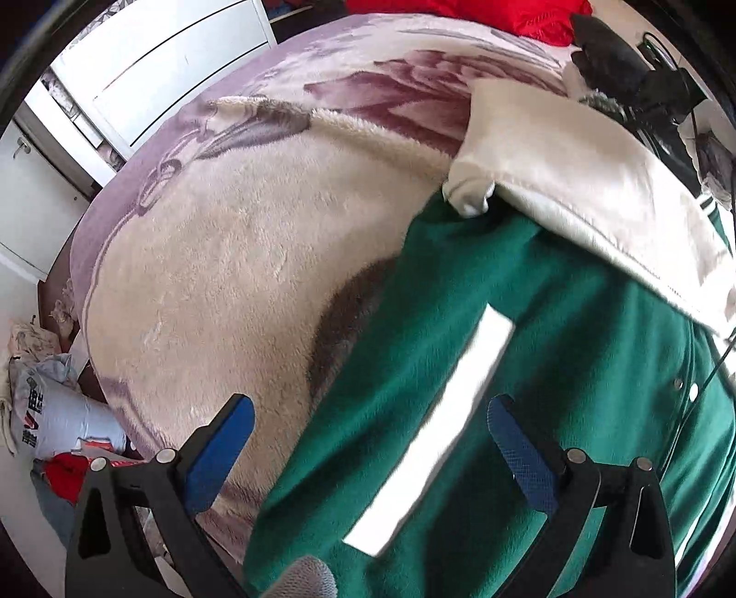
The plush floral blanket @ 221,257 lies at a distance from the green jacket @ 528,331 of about 244 millimeters.
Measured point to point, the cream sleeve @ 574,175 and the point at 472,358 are 166 millimeters apart.
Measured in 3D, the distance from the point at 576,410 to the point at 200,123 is 606 millimeters.
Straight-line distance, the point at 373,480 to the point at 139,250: 330 millimeters.
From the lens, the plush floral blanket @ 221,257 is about 217 millimeters away.
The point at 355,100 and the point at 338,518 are 397 millimeters apart.
